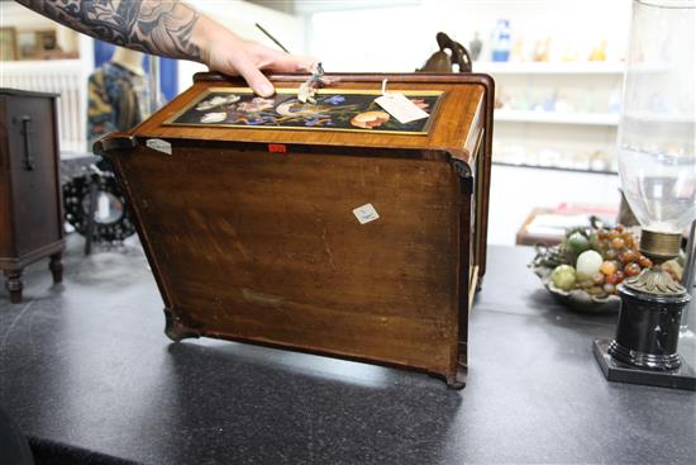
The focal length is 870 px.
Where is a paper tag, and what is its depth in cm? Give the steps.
Position in the image: (400, 108)
Endpoints: (377, 98), (427, 117)
Span in the image = √((427 − 377)² + (117 − 98)²) = 53 px
Actual span ≈ 6.2 cm
Distance = focal length × actual span ÷ span in the image = 870 × 6.2 ÷ 53 = 101.8 cm
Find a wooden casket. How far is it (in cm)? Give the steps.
Position in the image: (315, 214)
Endpoints: (95, 150), (482, 237)
Span in the image = √((482 − 95)² + (237 − 150)²) = 397 px
Actual span ≈ 47.3 cm
Distance = focal length × actual span ÷ span in the image = 870 × 47.3 ÷ 397 = 103.7 cm
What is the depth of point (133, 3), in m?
1.105
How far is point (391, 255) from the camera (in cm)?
101.9
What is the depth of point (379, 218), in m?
1.006
